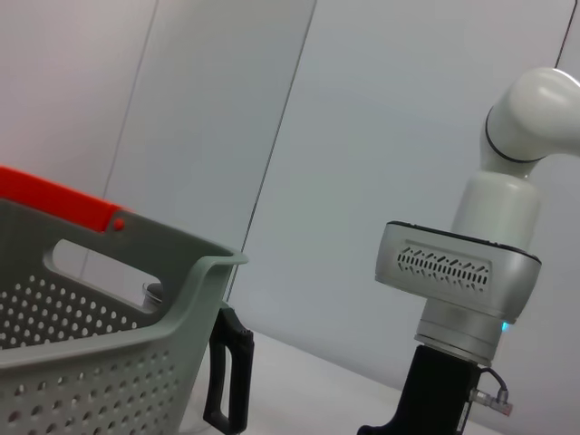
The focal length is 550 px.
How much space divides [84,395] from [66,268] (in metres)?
0.346

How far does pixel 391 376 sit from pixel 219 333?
0.474 meters

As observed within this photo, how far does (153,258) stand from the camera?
0.387 metres

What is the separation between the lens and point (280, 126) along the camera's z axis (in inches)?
36.06

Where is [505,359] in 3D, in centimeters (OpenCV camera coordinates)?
(33.0, 20.7, 83.3)

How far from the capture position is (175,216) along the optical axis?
718 millimetres

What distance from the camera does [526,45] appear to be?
808mm

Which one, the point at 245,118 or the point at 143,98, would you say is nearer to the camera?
the point at 143,98

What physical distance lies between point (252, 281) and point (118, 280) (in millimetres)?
326

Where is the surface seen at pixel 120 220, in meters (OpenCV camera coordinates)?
(-0.119, -0.001, 0.403)

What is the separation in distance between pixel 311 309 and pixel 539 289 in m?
0.346

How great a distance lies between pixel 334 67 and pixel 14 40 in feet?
1.784

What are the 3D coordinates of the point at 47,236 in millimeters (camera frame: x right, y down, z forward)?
(-180, 11, 423)

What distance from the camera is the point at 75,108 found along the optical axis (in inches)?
20.45

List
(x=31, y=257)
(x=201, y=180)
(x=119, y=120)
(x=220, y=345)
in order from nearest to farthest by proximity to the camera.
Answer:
(x=31, y=257) < (x=220, y=345) < (x=119, y=120) < (x=201, y=180)

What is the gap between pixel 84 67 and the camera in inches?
20.23

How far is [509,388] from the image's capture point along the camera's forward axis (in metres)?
0.840

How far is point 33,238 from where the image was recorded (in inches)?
16.76

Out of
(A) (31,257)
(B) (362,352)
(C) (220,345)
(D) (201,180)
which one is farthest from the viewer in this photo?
(B) (362,352)

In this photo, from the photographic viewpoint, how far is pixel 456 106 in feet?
2.748

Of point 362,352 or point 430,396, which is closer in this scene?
point 430,396

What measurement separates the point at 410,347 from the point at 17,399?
74.0cm

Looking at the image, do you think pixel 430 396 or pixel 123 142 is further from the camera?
pixel 123 142
